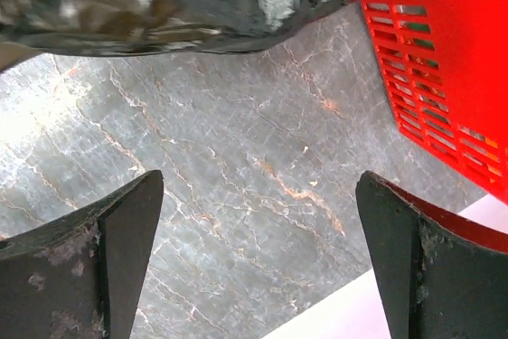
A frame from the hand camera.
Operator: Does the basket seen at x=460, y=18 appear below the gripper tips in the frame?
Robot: No.
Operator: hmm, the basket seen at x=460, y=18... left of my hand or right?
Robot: Right!
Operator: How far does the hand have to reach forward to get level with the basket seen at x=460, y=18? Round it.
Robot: Around 14 cm to go.
